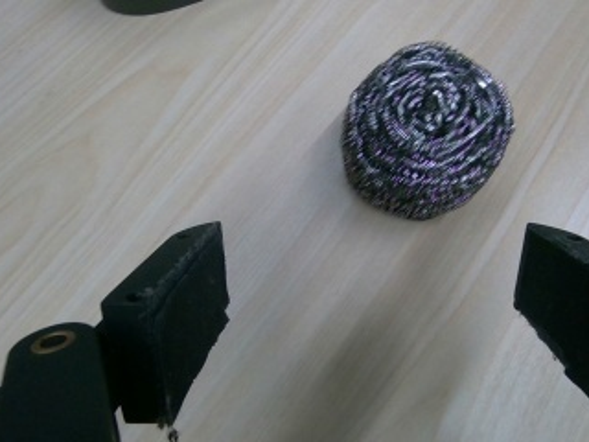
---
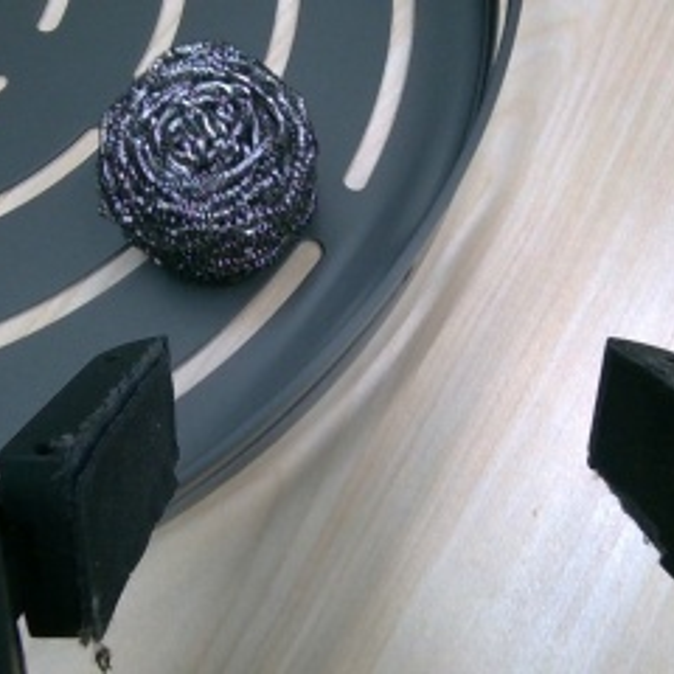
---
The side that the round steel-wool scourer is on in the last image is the left.
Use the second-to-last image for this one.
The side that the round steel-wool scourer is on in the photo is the right.
